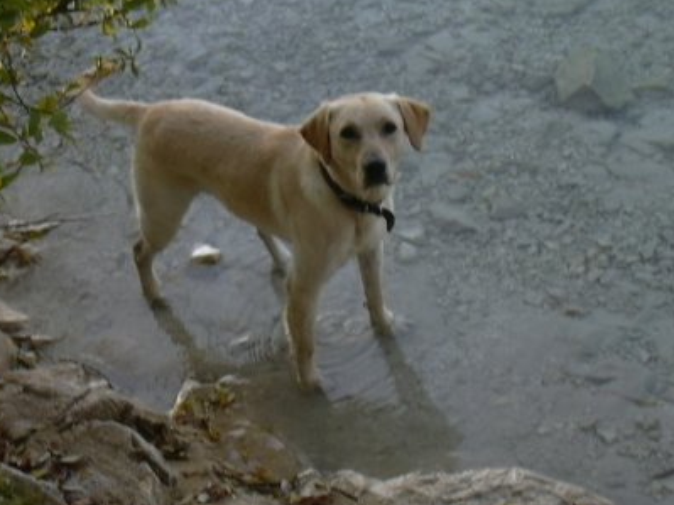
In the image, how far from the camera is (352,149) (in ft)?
14.9

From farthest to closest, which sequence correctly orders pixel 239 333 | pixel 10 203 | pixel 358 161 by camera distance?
pixel 10 203, pixel 239 333, pixel 358 161

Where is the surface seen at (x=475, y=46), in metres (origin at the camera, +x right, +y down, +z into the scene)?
(0.82, -1.22, 7.08)

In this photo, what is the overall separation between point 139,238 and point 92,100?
70 cm

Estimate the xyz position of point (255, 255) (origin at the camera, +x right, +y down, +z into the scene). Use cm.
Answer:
(-40, 2, 587)

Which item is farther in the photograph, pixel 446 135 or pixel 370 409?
pixel 446 135

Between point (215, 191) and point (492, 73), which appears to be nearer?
point (215, 191)

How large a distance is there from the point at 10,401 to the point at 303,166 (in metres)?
1.45

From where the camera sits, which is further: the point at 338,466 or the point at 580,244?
the point at 580,244

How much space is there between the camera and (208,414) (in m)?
4.92

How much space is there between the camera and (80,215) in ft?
20.4

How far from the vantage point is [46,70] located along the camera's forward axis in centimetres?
769

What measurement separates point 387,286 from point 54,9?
9.70ft

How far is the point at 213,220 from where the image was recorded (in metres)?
6.14

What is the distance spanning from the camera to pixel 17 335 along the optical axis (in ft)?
17.7

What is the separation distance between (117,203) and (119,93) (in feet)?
3.89

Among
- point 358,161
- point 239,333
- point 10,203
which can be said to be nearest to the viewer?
point 358,161

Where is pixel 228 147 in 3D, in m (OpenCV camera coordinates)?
(-0.46, -0.45, 5.07)

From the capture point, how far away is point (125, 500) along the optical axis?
12.5 ft

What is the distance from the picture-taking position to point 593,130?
20.4 ft

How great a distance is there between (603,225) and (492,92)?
1371 millimetres

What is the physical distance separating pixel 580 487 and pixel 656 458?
0.35 m

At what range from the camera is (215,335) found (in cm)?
545
